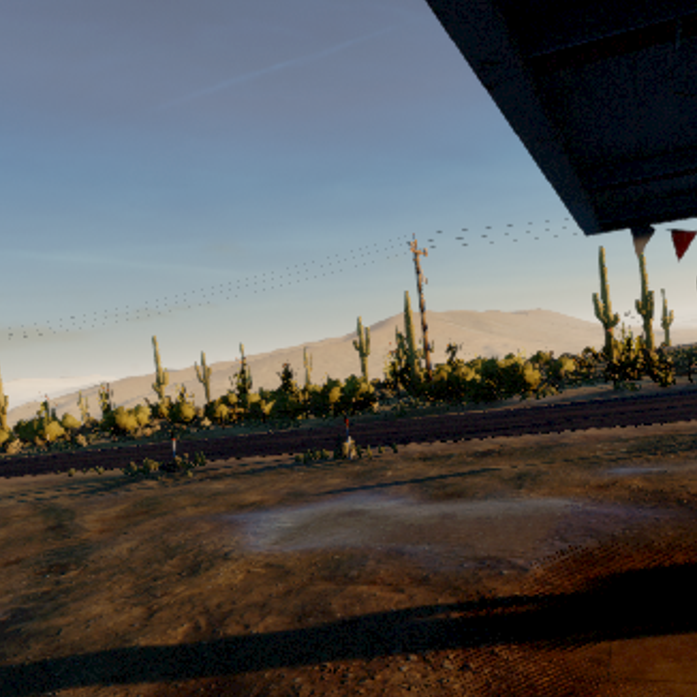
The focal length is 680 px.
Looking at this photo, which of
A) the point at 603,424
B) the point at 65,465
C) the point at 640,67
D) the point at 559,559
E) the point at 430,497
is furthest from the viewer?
the point at 65,465

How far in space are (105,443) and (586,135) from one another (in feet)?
126

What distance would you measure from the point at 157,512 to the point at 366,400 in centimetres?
1886

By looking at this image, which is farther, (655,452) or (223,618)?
(655,452)

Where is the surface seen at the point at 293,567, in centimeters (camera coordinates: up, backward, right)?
(-300, -909, -72)

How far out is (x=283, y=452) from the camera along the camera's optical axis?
855 inches

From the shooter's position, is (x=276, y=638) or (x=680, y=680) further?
(x=276, y=638)

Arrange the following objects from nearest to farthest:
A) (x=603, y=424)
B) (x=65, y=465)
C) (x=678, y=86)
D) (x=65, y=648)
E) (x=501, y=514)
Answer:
(x=678, y=86) → (x=65, y=648) → (x=501, y=514) → (x=603, y=424) → (x=65, y=465)

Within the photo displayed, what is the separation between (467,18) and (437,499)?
32.8ft

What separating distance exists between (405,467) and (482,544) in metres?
7.01

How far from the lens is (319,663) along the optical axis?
5.82 m

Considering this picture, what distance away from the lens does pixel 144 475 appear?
21.2 meters

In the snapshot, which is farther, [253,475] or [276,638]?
[253,475]

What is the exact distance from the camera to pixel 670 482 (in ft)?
35.5

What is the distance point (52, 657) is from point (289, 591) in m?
2.60

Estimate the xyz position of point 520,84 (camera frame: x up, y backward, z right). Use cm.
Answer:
(145, -389, 97)

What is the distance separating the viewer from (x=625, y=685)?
481 centimetres

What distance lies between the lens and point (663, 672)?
16.0ft

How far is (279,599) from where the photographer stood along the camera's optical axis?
779cm

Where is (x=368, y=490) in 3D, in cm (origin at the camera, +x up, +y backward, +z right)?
(-295, -1375, 44)

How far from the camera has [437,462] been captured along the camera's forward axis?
15.9 m

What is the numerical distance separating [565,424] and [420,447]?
4201mm

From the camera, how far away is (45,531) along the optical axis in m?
14.6
